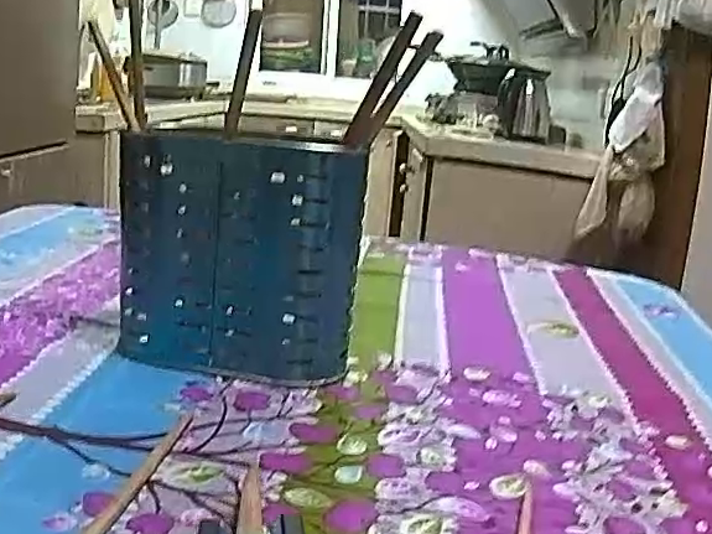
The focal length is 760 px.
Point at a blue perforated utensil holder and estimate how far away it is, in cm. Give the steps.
Location: (243, 233)
Opposite edges: (123, 247), (356, 267)
Apparent size = √((356 - 123)² + (267 - 247)²) = 234 px
Actual size ≈ 14.1 cm
Depth = focal length × actual size / apparent size = 760 × 14.1 / 234 = 45.8 cm
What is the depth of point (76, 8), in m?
1.373
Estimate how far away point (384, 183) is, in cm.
316.3
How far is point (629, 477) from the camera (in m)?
0.365
